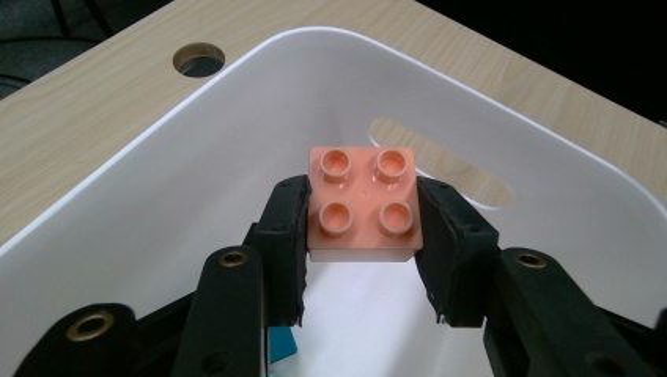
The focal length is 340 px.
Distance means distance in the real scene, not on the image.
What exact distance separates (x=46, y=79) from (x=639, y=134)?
588 mm

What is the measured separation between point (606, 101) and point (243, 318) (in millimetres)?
477

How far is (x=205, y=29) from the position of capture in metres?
0.358

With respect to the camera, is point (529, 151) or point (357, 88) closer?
point (529, 151)

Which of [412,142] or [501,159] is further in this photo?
[412,142]

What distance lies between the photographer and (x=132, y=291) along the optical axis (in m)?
0.155

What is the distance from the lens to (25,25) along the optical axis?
1.168 meters

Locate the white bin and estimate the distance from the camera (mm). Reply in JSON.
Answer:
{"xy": [158, 181], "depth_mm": 132}

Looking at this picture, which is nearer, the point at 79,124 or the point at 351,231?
the point at 351,231

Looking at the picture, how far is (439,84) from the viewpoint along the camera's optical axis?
0.486 ft

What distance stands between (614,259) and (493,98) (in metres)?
0.260

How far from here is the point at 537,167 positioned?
15.1 cm

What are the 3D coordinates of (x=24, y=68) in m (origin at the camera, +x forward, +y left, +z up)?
(1.089, 0.991, 0.387)

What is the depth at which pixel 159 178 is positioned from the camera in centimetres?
13.2

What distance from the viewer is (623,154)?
345 mm

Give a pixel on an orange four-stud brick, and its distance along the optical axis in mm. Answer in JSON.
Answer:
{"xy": [362, 206], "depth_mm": 88}

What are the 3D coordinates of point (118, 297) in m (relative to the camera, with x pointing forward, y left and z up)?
(0.148, 0.094, -0.048)

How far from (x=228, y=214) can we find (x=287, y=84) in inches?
3.21

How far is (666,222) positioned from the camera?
0.408ft
